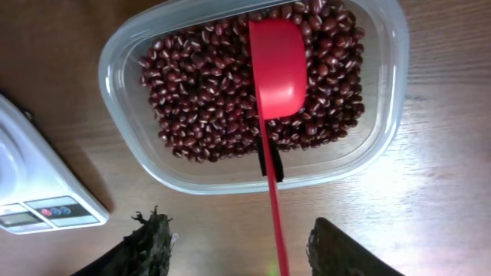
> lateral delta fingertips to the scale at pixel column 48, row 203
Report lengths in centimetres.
22.5 cm to the left.
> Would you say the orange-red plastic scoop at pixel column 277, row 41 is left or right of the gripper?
Right.
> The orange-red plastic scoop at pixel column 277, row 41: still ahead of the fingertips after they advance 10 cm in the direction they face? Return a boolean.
False
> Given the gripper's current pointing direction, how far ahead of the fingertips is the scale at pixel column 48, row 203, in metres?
0.153 m.
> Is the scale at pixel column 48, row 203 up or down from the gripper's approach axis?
Down.
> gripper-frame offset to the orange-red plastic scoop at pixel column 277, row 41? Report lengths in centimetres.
1.7 cm to the right, 6.3 cm up and 6.4 cm forward.
